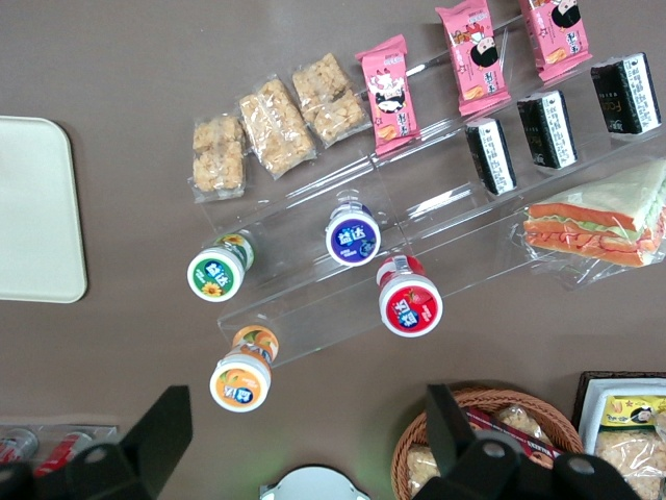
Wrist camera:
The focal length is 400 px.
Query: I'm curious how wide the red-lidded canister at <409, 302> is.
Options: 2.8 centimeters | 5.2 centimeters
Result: 5.2 centimeters
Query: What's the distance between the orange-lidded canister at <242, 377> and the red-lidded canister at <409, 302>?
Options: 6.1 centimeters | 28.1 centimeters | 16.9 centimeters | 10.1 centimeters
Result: 16.9 centimeters
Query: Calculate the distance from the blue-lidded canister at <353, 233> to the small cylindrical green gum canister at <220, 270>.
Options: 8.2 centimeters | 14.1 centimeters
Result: 14.1 centimeters
